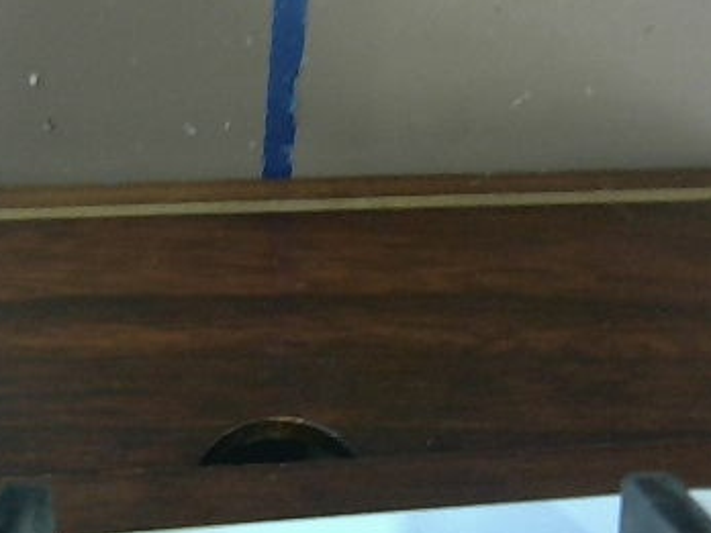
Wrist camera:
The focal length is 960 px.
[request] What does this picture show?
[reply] It shows a close view of a dark wood-grain panel with a half-round opening, set against a grey surface.
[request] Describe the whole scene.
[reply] A dark brown wood-grain panel with a thin tan line near its upper edge and a half-round opening low down runs across the picture. Behind it is a grey, speckled surface with a strip of blue on it. A pale, bluish-white area shows along the bottom, with dark gripper tips at the lower corners.
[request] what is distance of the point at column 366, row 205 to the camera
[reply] 11.8 in
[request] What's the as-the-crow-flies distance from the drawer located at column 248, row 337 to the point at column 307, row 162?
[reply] 2.9 in
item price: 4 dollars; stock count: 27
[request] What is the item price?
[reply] The item price is 4 dollars.
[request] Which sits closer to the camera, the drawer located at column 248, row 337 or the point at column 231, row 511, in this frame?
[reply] the point at column 231, row 511
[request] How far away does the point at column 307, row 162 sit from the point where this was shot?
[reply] 11.9 in
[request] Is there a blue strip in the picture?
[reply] Yes, there is.
